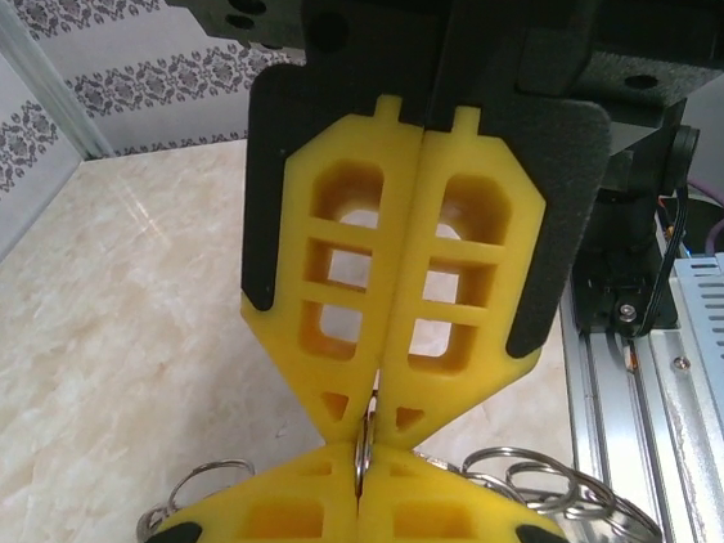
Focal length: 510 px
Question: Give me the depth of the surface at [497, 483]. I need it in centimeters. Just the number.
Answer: 32.4

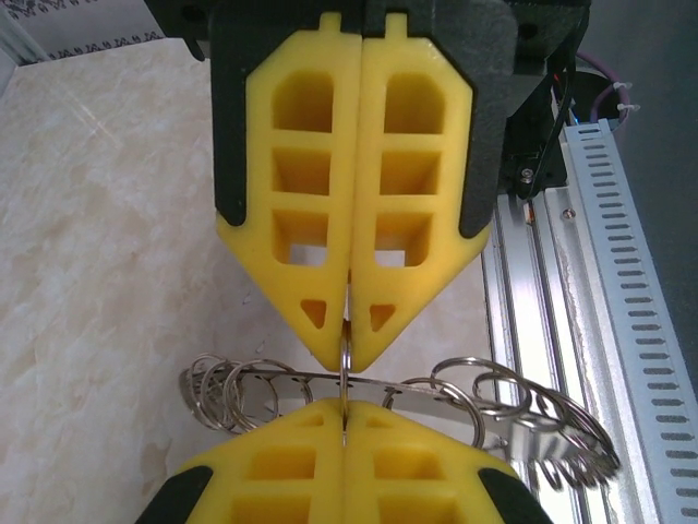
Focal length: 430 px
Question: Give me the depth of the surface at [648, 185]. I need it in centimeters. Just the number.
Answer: 36.9

